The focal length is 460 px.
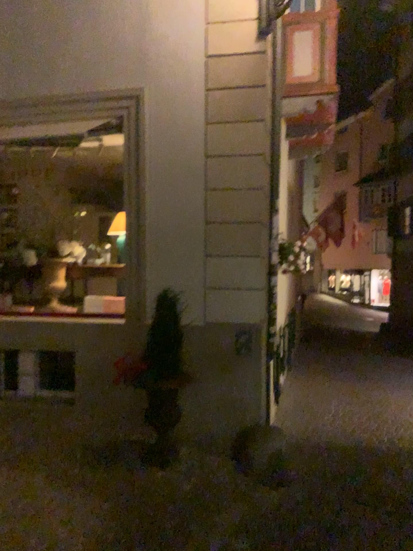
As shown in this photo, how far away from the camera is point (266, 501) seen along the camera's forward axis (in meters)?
3.67

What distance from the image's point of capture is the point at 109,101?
4.60 meters

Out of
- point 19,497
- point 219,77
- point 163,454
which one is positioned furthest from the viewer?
point 219,77

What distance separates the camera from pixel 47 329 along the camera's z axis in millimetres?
4754

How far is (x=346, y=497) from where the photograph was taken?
3.80 meters

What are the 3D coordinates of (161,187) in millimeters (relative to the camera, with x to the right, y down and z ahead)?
(-433, -802, 4508)

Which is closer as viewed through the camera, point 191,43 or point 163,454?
point 163,454

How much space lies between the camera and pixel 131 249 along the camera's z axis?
4582 mm

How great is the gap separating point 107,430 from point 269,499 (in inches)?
65.0

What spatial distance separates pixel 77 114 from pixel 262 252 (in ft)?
7.60

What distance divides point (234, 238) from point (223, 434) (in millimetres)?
1876

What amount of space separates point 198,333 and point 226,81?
2.40 meters

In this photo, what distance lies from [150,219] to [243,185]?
0.96m

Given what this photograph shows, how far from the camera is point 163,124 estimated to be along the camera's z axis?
4.50m

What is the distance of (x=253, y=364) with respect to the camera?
14.2 ft

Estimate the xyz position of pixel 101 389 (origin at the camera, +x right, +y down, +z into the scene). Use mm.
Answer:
(-1052, 1208, 4645)

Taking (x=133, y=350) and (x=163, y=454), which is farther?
(x=133, y=350)

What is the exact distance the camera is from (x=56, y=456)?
387 centimetres

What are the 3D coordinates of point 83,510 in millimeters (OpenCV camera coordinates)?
(-829, 1638, 3143)

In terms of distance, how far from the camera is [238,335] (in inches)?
171

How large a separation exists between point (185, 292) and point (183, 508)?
187 centimetres

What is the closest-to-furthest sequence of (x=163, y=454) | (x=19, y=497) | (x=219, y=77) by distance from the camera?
(x=19, y=497)
(x=163, y=454)
(x=219, y=77)

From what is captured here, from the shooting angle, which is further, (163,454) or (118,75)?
(118,75)
